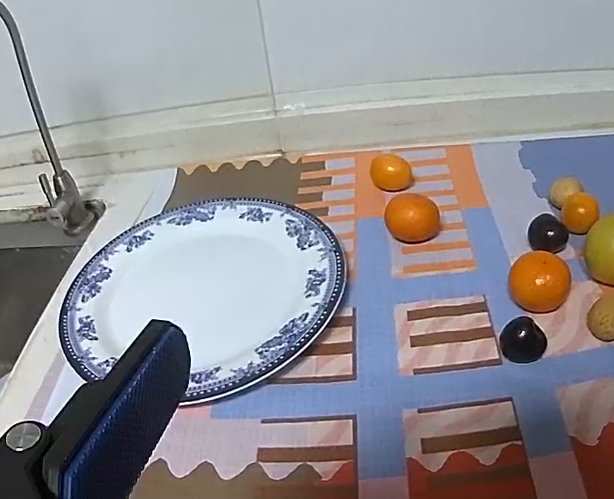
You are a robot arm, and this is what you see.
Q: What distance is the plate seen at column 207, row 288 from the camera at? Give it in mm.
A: 392 mm from the camera.
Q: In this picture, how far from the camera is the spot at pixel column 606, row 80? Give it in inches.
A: The spot at pixel column 606, row 80 sits about 19 in away.
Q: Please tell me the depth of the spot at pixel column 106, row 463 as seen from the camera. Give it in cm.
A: 8 cm.
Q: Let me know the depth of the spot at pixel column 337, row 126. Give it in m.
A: Approximately 0.53 m.
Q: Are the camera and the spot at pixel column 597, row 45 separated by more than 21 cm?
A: yep
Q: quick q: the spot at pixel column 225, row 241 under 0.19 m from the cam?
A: nope
